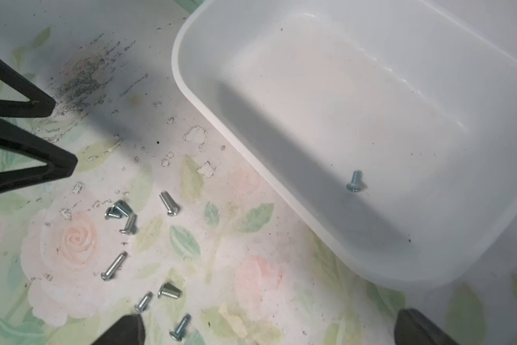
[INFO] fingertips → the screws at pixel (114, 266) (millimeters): 195
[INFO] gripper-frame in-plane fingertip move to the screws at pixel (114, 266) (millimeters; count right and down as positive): [-131, 90]
